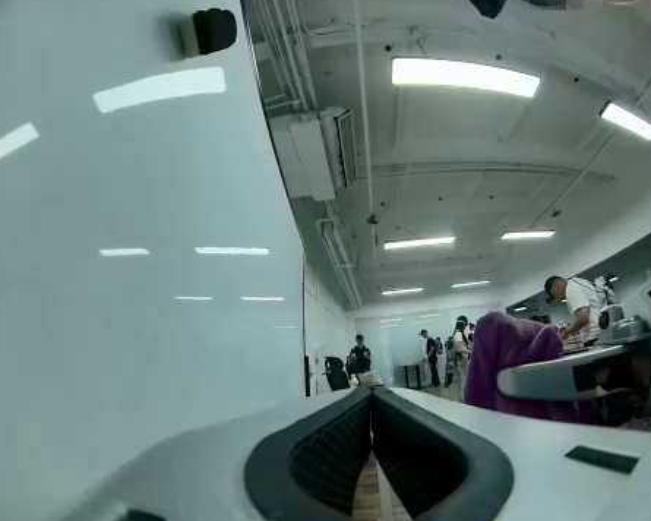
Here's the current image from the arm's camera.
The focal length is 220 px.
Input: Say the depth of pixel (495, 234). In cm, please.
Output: Approx. 413.4 centimetres
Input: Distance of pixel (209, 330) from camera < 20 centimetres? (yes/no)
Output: No
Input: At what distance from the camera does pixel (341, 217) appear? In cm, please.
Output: Approx. 347.7 centimetres
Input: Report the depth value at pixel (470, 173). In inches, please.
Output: Approx. 102.3 inches
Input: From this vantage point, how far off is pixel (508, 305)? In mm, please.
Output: Approx. 4417 millimetres
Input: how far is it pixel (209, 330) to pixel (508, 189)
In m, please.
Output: Approx. 4.412 metres
